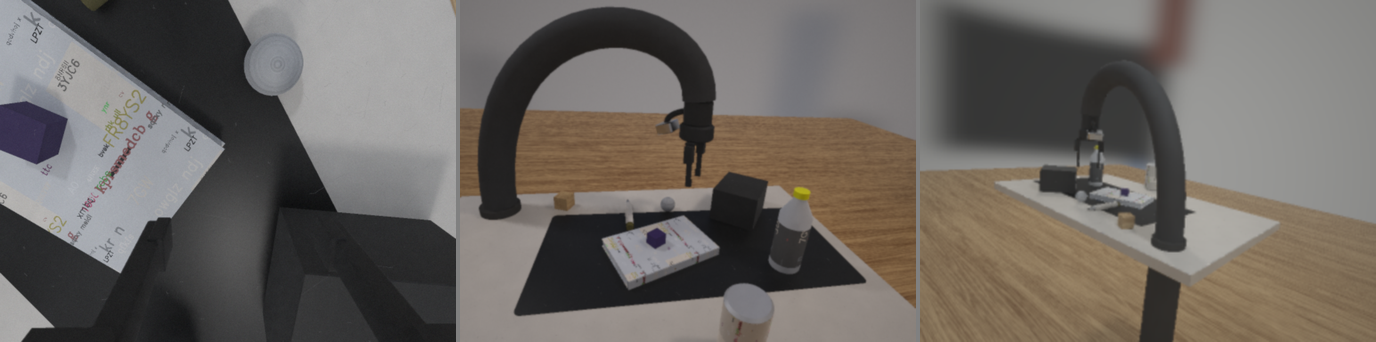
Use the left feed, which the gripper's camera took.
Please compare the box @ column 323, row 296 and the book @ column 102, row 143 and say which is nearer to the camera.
The box is closer to the camera.
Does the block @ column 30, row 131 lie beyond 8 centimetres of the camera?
yep
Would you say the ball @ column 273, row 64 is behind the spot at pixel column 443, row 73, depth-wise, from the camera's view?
nope
